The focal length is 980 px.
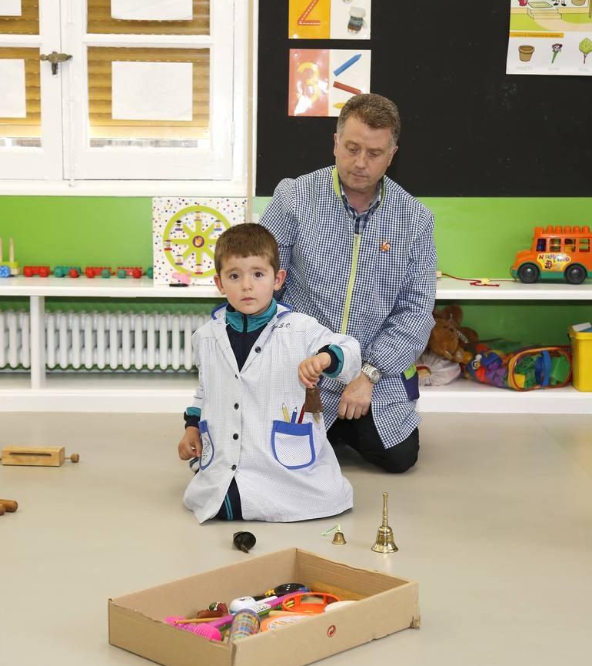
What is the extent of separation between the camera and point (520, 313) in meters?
4.52

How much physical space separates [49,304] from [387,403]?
2.00 m

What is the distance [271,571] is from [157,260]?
2.29m

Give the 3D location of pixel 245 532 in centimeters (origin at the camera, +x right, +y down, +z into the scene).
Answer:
(-12, 49, 239)

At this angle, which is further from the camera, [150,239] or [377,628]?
[150,239]

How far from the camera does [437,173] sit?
442cm

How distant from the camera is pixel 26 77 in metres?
4.38

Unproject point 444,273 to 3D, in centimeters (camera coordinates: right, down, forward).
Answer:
(68, -27, 448)

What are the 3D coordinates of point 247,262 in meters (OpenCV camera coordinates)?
(-0.12, -0.18, 2.47)

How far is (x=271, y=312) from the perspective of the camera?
8.53ft

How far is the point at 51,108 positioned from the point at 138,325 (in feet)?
3.48

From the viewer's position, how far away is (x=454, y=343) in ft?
13.7

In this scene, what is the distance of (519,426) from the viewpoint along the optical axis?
12.5ft

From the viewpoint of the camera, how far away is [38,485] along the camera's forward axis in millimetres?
2901

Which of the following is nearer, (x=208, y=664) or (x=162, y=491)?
(x=208, y=664)

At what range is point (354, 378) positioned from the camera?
112 inches

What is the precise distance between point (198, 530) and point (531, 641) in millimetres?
957

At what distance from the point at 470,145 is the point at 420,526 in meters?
2.33

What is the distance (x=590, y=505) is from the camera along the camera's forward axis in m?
2.77

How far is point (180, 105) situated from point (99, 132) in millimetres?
384

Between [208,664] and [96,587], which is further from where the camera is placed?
[96,587]

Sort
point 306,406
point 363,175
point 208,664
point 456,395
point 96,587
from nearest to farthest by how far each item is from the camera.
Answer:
point 208,664 → point 96,587 → point 306,406 → point 363,175 → point 456,395

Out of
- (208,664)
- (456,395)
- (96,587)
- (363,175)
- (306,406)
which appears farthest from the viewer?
(456,395)
